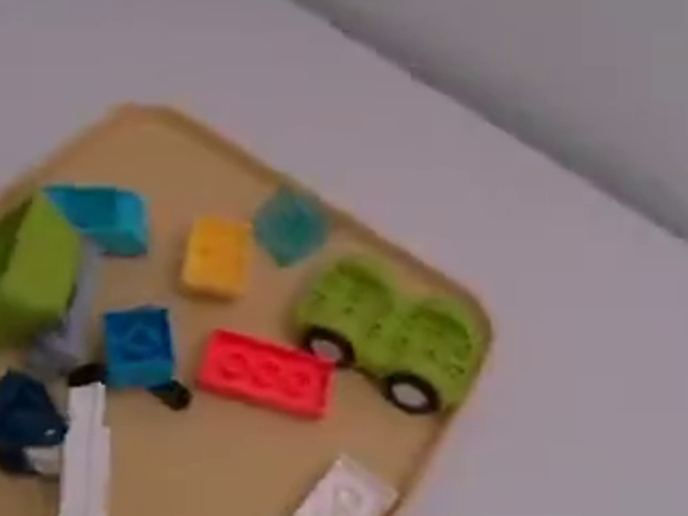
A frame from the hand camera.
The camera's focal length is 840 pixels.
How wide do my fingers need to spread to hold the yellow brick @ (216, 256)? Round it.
4 centimeters
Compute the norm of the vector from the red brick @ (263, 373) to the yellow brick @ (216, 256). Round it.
7 centimeters
